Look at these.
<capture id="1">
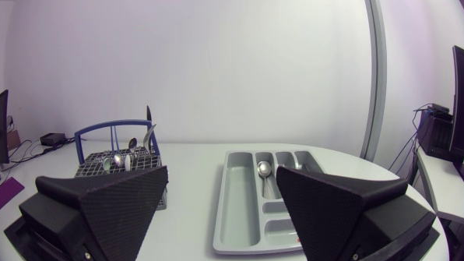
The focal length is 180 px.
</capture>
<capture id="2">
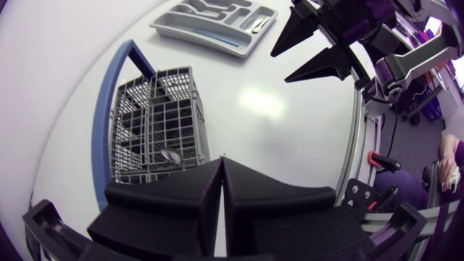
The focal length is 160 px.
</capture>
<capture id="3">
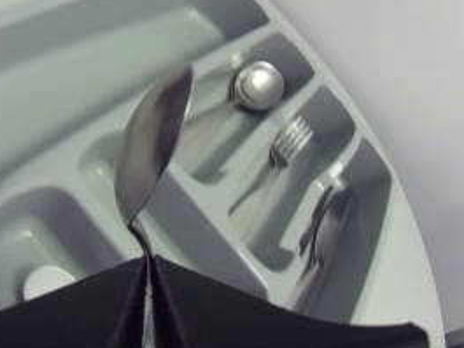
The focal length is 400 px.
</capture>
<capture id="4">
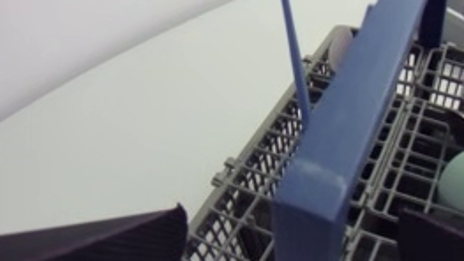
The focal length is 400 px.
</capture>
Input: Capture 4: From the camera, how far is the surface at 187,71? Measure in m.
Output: Approximately 0.487 m.
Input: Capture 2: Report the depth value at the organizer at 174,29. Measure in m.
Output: 0.418 m.
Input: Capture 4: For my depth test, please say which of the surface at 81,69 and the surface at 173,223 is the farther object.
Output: The surface at 81,69, I'd say.
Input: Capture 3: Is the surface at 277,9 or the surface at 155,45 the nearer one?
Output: The surface at 155,45 is closer.
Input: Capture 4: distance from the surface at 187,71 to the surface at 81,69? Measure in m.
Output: 0.171 m or so.
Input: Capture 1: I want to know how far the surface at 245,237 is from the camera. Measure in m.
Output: Looks like 0.306 m.
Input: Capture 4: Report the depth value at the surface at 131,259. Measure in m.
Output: 0.080 m.
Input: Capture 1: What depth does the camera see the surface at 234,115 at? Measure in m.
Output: I'd estimate 0.777 m.
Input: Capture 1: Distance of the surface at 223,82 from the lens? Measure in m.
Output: It's about 0.733 m away.
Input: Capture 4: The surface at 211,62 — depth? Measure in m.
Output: About 0.491 m.
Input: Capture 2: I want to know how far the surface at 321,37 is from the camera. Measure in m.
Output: About 0.449 m from the camera.
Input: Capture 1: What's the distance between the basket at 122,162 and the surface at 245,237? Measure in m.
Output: The distance is about 0.314 m.
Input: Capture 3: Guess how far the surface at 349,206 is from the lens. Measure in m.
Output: About 0.396 m.
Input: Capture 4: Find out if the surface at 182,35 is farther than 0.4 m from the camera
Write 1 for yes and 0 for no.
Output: 1
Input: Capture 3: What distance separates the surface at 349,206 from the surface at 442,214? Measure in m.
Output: Somewhere around 0.361 m.
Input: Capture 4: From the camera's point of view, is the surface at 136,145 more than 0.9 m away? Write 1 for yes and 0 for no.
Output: 0
